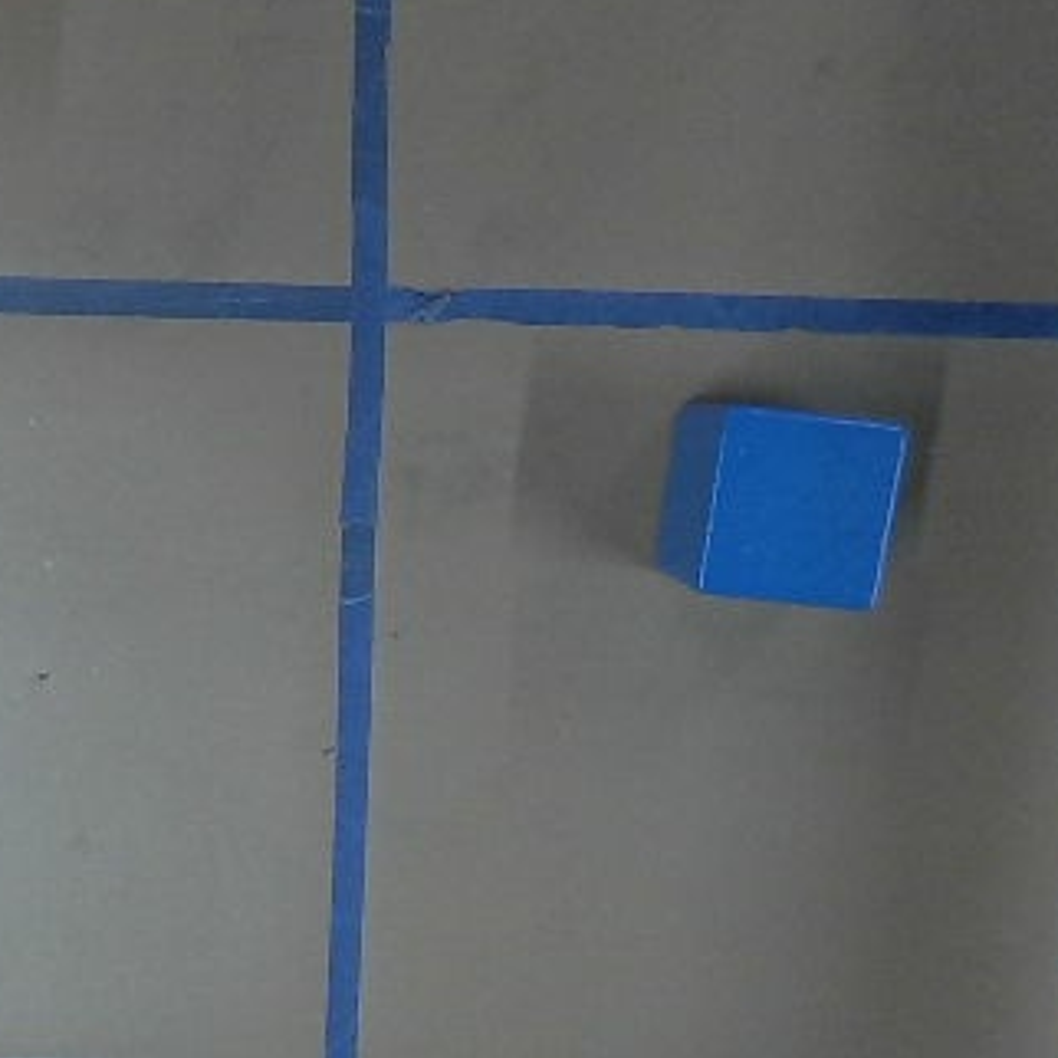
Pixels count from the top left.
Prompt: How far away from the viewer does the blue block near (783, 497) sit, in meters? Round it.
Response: 0.40

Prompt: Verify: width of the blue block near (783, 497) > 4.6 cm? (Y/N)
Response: Y

